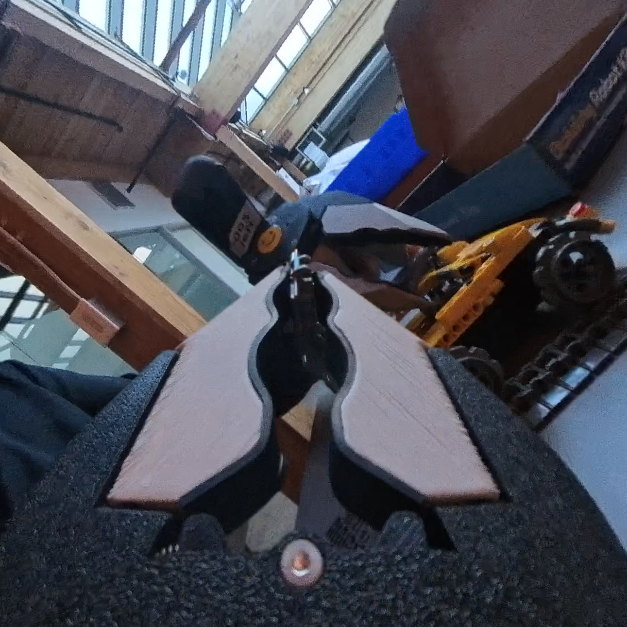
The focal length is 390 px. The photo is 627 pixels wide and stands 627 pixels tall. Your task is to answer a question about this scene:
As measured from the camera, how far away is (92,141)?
14.142ft

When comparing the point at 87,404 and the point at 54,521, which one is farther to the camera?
the point at 87,404

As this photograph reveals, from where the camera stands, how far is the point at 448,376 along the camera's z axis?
0.292 feet

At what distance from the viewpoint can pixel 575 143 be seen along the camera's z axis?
0.312m

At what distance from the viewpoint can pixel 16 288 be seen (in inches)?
148.74

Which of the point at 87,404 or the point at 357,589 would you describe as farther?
the point at 87,404

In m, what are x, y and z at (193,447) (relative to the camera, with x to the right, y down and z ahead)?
(-0.022, 0.025, 0.071)

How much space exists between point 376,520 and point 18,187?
1.246 metres

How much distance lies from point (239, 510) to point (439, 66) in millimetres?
735

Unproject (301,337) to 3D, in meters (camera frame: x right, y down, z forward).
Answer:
(-0.005, 0.008, 0.132)

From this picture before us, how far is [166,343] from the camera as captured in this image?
3.370 feet

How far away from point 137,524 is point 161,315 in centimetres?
103.2

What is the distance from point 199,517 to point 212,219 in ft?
0.804

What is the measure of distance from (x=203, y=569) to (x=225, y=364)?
0.046 m

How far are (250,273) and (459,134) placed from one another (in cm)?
48.3

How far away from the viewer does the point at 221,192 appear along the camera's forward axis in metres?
0.273

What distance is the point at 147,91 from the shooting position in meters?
4.167

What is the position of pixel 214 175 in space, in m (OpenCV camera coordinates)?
(-0.069, -0.093, 0.263)

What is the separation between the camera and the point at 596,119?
32.1 cm

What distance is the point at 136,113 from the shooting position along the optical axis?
460.4 centimetres
